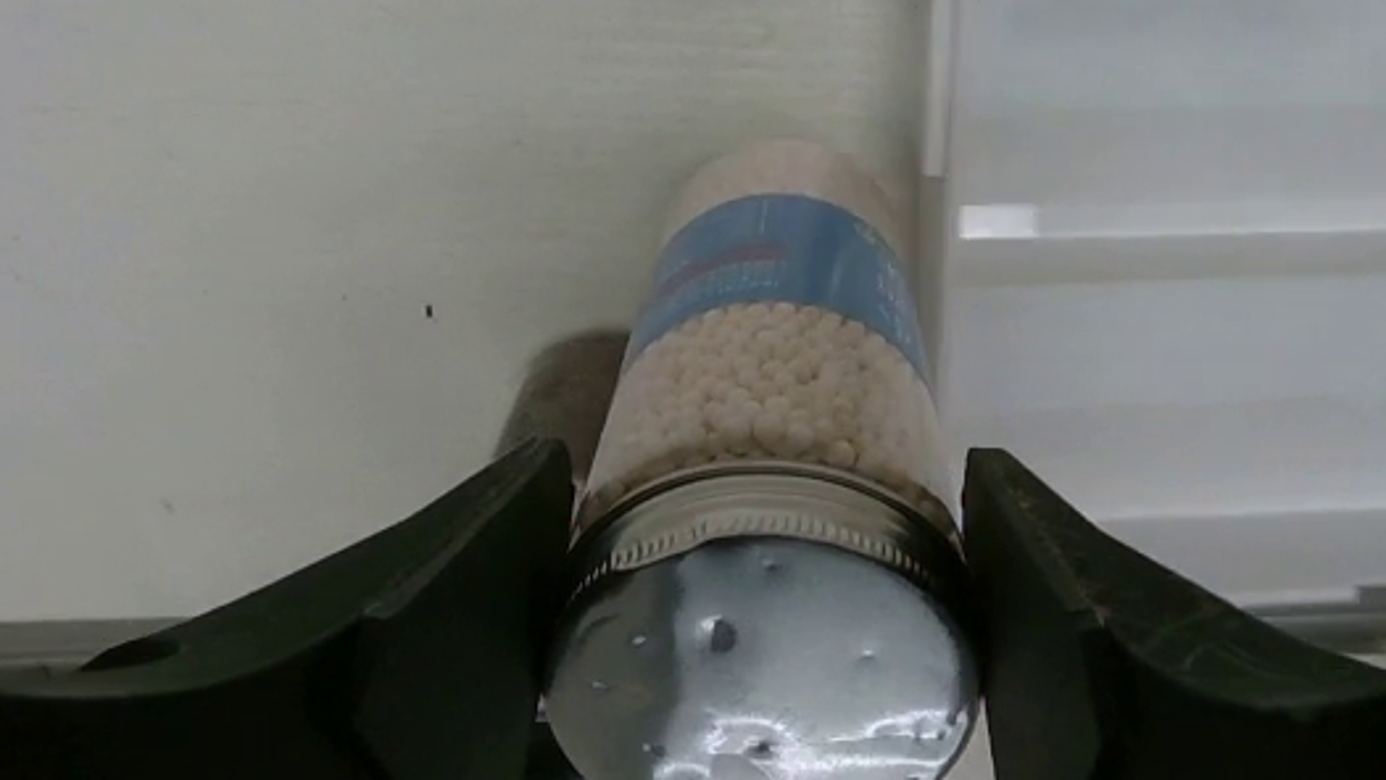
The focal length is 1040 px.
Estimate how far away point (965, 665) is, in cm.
11.7
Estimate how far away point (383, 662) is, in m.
0.08
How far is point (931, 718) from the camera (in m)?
0.12
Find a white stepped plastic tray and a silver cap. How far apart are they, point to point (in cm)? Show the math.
White stepped plastic tray: pixel (1305, 288), depth ≈ 31.0 cm
Silver cap: pixel (765, 686), depth ≈ 11.8 cm
Difference in the image plane ≈ 16.6 cm
Depth difference = 31.0 - 11.8 = 19.2 cm
Total distance = sqrt(difference in the image plane^2 + depth difference^2) = sqrt(16.6^2 + 19.2^2) = 25.4 cm
